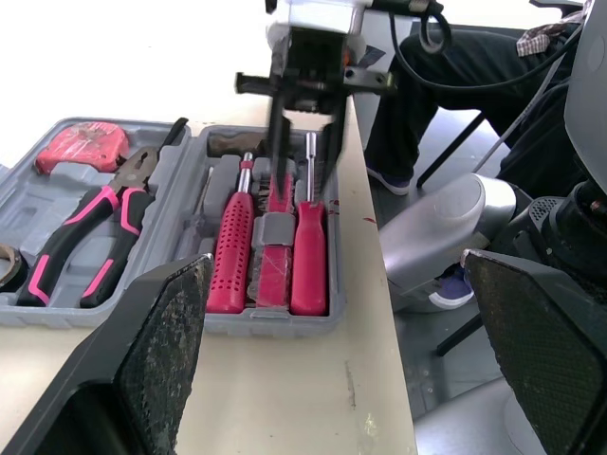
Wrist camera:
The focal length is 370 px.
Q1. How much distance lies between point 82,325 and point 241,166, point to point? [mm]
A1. approximately 156 millimeters

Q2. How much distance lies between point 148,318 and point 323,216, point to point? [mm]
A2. approximately 205 millimeters

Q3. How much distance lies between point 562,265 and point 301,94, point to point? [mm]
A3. approximately 266 millimeters

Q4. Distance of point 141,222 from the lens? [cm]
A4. approximately 25.0 centimeters

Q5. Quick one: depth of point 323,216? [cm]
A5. approximately 26.4 centimeters

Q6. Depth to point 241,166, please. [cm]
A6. approximately 29.7 centimeters

